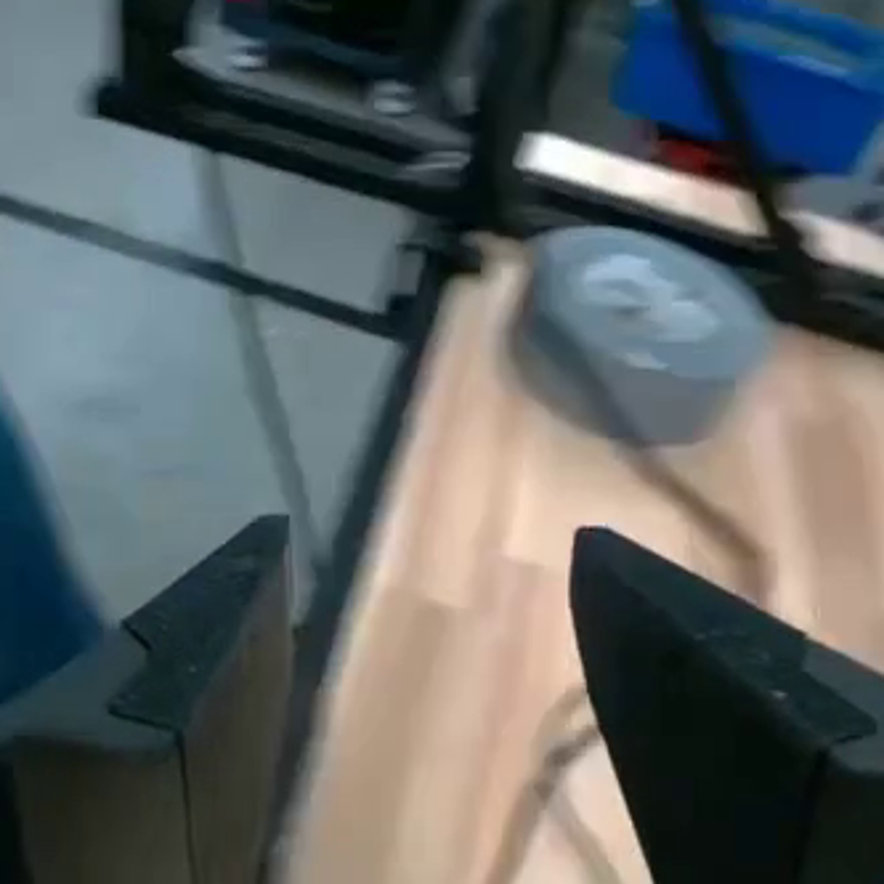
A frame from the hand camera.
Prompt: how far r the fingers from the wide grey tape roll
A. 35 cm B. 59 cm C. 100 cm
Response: A

